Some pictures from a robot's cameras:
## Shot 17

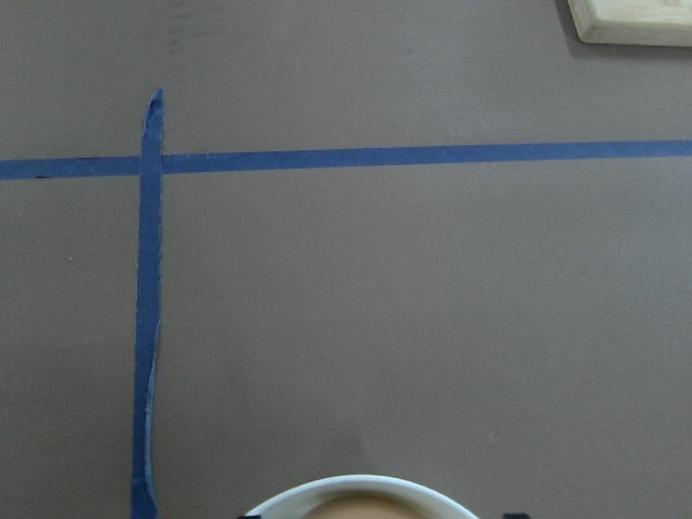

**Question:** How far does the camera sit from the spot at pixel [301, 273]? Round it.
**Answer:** Roughly 9in.

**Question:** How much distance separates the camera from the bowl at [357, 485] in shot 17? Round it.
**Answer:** Roughly 7in.

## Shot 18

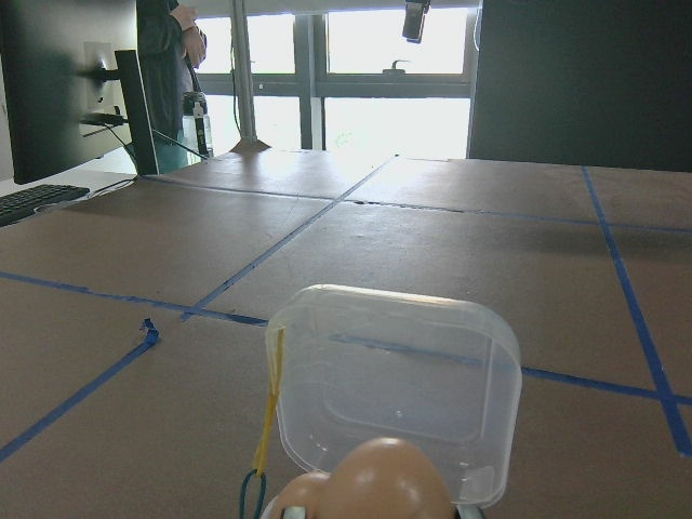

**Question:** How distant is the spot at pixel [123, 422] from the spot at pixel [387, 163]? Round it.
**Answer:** Roughly 34in.

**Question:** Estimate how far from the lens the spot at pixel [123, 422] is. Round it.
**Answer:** Roughly 13in.

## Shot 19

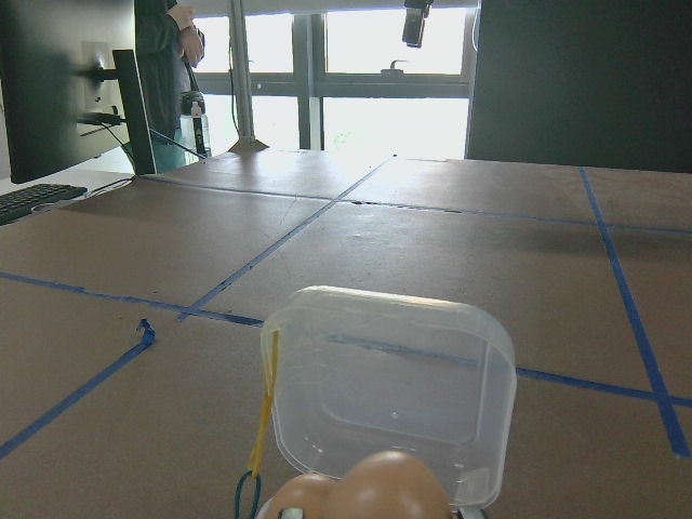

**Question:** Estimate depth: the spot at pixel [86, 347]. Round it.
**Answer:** Roughly 17in.

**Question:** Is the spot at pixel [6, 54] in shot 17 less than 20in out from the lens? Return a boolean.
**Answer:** True

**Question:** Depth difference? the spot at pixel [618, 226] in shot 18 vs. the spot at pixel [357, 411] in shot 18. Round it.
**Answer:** Roughly 18in.

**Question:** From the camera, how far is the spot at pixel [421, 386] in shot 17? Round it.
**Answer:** Roughly 9in.

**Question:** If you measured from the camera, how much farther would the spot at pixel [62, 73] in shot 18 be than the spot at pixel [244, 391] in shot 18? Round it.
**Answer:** Roughly 20in.

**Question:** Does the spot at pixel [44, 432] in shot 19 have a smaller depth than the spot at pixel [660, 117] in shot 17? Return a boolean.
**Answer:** False

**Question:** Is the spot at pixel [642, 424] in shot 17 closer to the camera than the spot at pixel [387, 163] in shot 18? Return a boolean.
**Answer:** True

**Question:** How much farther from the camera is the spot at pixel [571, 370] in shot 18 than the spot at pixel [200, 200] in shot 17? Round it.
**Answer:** 6in.

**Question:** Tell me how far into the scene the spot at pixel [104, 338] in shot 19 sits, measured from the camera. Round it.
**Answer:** Roughly 17in.

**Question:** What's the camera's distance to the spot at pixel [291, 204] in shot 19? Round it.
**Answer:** Roughly 32in.

